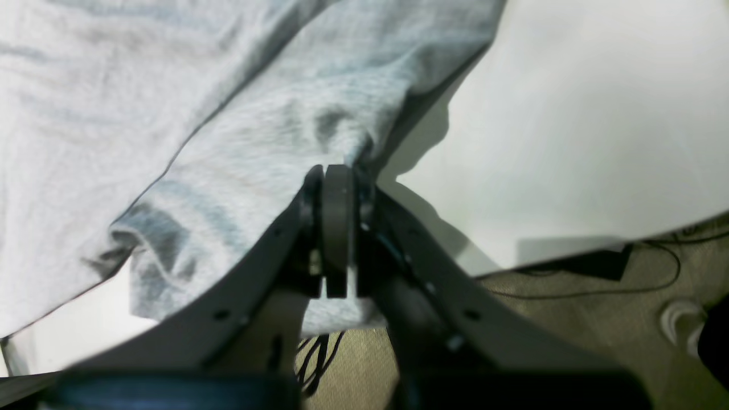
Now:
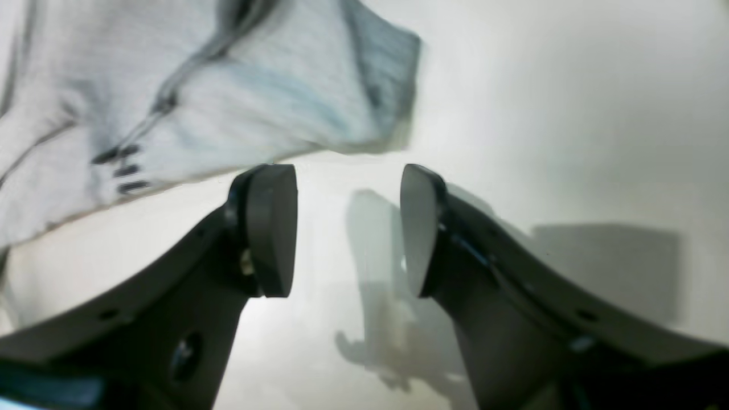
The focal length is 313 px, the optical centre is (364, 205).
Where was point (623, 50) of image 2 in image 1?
out of view
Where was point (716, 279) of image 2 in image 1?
[723, 77]
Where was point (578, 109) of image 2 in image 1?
out of view
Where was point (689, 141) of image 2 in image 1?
out of view
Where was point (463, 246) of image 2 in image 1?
on the gripper
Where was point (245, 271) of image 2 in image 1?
on the gripper
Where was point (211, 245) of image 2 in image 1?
on the gripper
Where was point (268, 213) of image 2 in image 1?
on the gripper
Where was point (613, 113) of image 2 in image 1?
out of view
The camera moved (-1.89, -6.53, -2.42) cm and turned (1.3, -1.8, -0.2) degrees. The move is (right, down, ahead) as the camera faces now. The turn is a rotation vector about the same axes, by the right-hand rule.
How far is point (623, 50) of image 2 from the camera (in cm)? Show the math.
Match in image 1: out of view, so can't triangulate
Depth by eye ≈ 12.0 cm
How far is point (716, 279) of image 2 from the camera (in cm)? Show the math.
Match in image 1: (723, 77)
Lens distortion: too large to triangulate
Depth by eye ≈ 11.5 cm
